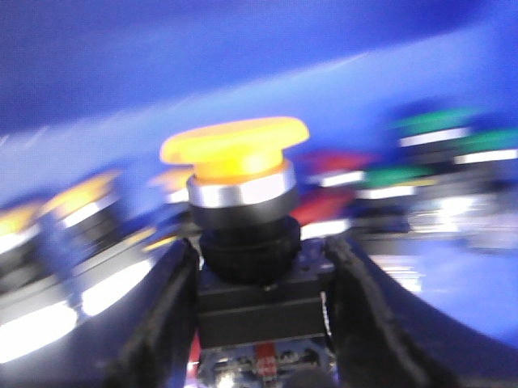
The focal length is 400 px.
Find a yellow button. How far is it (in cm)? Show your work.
Location: (236, 149)
Endpoints: (161, 160), (297, 143)
Size in the image = sqrt((297 - 161)**2 + (160 - 143)**2) = 137 px
True size ~ 3.7 cm
Distance = focal length * true size / size in the image = 400 * 3.7 / 137 = 10.8 cm
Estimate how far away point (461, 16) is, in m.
0.253
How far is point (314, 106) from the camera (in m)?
0.248
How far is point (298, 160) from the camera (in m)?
0.248
